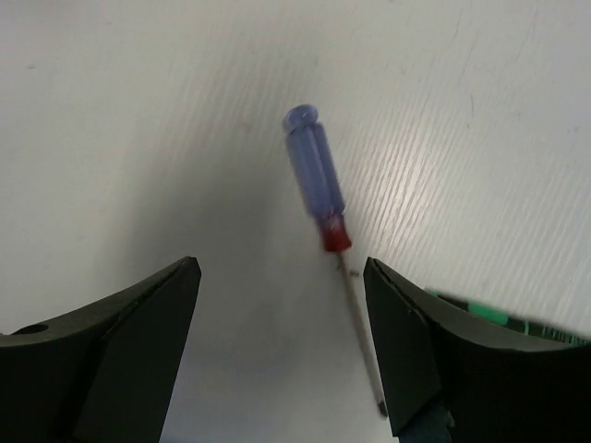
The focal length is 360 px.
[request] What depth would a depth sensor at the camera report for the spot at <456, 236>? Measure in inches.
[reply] 7.3
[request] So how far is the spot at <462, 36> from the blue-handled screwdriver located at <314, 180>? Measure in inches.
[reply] 4.0
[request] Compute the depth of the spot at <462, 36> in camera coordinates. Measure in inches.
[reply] 7.0
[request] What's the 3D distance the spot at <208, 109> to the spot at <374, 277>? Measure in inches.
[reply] 4.8
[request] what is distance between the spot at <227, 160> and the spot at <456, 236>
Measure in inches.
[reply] 5.0
